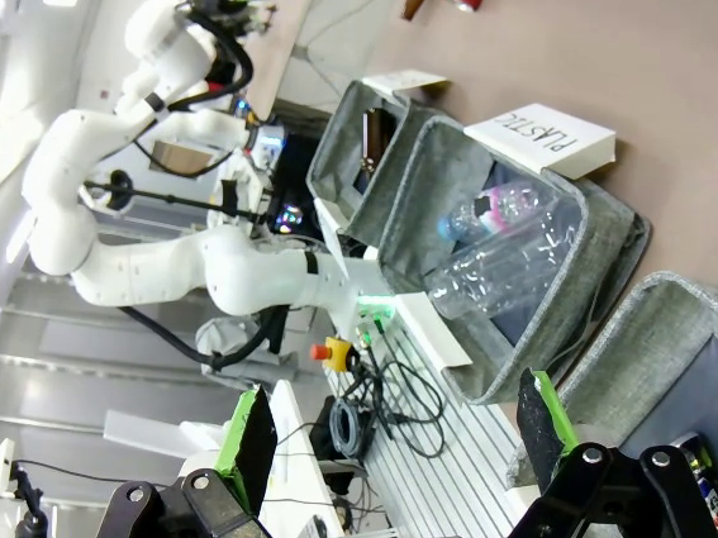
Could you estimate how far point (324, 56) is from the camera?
2135 mm

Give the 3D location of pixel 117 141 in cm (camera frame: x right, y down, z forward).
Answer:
(-41.7, -22.2, 70.4)

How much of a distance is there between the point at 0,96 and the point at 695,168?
3767mm

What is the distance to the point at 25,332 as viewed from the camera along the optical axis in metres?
3.017

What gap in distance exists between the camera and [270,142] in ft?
6.054

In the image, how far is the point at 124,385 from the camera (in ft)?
10.478

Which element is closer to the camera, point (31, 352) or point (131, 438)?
point (131, 438)

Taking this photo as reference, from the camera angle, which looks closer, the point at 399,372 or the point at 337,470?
the point at 399,372

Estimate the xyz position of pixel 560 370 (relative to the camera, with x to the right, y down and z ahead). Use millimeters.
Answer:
(196, 98, 415)

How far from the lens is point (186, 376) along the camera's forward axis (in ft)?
11.739

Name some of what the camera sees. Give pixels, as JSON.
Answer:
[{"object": "can", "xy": [712, 494]}]

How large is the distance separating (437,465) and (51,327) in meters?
3.620

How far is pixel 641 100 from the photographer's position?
381 millimetres

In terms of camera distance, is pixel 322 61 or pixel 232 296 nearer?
pixel 232 296

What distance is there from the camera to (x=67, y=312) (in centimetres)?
341.3

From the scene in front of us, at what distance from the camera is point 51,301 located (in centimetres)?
338.7

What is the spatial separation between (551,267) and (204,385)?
3.610 metres

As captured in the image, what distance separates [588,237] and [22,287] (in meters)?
4.332
